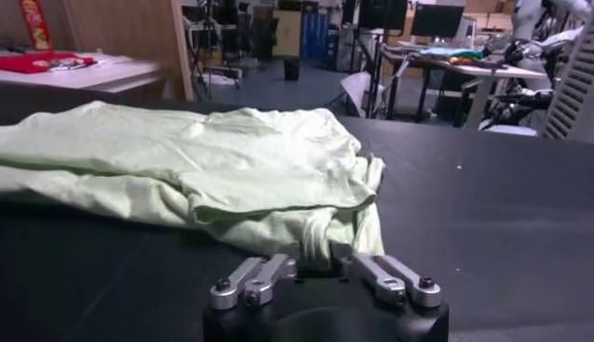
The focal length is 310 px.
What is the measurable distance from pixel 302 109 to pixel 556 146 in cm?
321.9

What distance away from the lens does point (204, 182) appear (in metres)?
0.313

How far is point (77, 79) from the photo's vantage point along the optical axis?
88.5 cm

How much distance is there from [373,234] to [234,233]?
0.122 metres

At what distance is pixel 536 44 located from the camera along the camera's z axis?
2002 millimetres

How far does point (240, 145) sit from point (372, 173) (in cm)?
19.4

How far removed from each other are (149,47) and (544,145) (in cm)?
157.2

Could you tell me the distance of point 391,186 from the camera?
0.375 metres

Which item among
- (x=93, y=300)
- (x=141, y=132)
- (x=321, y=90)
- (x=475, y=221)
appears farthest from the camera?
(x=321, y=90)

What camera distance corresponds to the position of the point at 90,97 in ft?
2.187

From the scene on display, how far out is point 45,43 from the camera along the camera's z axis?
4.288ft

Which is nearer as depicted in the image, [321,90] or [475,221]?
[475,221]

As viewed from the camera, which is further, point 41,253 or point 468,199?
point 468,199

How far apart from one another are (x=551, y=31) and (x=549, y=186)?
2.484 meters

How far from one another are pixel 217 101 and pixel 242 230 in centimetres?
372.4

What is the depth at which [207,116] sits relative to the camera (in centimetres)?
56.5

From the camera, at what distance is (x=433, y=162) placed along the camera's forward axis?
444 mm

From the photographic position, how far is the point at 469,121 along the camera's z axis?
5.082 feet

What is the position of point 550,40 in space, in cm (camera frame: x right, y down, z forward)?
(164.0, -84.2, 197.9)

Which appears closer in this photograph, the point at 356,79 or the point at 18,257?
the point at 18,257

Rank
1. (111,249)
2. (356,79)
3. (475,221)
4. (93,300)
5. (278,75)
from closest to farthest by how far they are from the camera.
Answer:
1. (93,300)
2. (111,249)
3. (475,221)
4. (356,79)
5. (278,75)

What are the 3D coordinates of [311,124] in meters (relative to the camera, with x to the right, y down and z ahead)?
(0.026, -0.083, 0.549)

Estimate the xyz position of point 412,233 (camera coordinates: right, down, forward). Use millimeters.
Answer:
(112, 61, 295)
